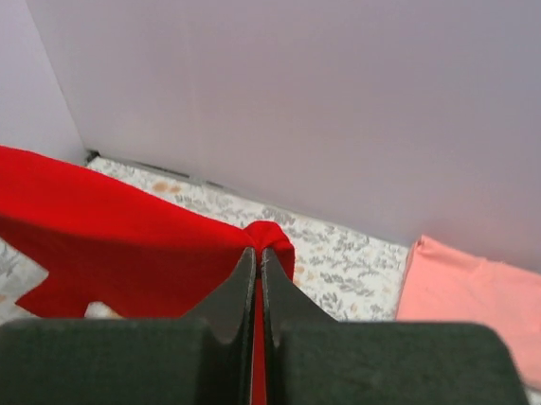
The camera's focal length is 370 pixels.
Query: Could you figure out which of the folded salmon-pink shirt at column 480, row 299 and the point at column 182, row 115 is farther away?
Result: The point at column 182, row 115 is further.
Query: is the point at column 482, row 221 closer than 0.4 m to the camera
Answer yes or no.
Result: No.
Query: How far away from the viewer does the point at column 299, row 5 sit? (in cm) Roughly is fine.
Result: The depth is 59 cm.
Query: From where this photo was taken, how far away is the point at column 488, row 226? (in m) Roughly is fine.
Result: I'd estimate 0.70 m.
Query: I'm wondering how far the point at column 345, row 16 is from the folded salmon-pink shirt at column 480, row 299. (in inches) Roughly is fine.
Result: My estimate is 21 in.
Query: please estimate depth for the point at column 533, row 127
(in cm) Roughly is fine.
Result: The point at column 533, row 127 sits about 56 cm away.
